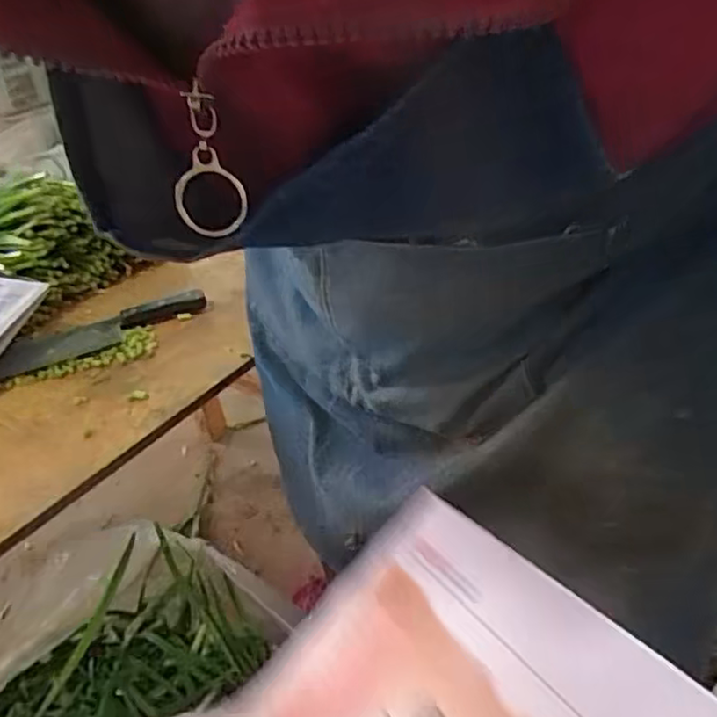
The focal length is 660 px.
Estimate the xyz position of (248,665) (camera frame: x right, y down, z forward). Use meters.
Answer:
(-0.096, 0.266, 0.573)

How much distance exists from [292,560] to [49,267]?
613mm

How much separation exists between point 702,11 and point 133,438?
564 mm

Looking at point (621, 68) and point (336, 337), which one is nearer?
point (621, 68)

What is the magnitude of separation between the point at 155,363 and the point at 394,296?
407 mm

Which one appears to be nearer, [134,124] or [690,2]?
[690,2]

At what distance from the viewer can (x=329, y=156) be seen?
201mm

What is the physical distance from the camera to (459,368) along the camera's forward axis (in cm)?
40.6

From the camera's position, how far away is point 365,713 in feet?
1.028

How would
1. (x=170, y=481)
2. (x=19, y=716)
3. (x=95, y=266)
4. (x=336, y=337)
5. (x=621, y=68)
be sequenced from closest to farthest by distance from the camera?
(x=621, y=68) → (x=336, y=337) → (x=19, y=716) → (x=95, y=266) → (x=170, y=481)

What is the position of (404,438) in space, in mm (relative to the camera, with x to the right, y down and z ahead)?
(34, 59, 487)

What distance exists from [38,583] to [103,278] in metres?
0.442

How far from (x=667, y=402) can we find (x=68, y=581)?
513 mm

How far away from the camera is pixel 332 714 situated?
32.8cm

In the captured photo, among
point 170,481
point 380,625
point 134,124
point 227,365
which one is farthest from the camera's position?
point 170,481

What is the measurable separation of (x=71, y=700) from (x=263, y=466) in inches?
33.03

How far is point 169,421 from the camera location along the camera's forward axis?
0.645 m

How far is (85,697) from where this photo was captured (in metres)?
0.557

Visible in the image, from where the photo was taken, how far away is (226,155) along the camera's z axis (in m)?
0.206

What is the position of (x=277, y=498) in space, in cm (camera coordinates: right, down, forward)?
(-15.1, 26.0, 122.6)

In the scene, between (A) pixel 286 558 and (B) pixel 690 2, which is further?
(A) pixel 286 558

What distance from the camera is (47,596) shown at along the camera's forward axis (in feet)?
1.865

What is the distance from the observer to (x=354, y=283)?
1.287 ft
